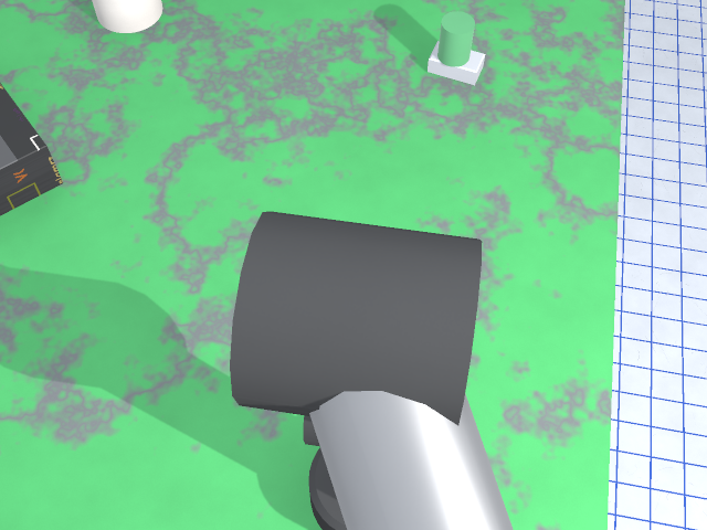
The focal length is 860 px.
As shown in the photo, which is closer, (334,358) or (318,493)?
(334,358)

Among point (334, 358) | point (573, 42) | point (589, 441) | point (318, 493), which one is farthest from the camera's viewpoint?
point (573, 42)

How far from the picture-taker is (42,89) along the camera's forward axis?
73.8cm

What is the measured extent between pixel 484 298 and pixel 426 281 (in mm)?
422

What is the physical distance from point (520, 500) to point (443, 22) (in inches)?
15.21

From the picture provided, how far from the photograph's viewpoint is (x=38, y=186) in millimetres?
667

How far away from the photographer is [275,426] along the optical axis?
22.58 inches

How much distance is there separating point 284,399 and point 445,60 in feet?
1.82

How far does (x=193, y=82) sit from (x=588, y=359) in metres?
0.40

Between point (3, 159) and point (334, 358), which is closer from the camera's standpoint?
point (334, 358)

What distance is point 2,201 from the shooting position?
65.6cm

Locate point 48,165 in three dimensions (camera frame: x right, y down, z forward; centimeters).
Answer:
(-23.3, -7.6, 65.9)

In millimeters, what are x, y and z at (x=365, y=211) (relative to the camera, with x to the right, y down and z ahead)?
(9, -42, 671)

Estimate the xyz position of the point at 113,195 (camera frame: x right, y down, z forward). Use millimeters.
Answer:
(-188, -54, 677)

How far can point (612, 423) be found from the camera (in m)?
1.29

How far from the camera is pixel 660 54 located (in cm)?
171.6

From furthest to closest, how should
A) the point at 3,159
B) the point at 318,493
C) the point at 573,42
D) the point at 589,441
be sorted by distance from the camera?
the point at 573,42 → the point at 3,159 → the point at 589,441 → the point at 318,493

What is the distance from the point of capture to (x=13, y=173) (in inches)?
25.34

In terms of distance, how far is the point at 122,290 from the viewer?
63.0 centimetres

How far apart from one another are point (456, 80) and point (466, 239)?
0.54 meters

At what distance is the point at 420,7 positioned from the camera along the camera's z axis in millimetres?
799

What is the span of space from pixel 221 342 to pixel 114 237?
126 millimetres

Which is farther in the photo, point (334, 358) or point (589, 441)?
point (589, 441)
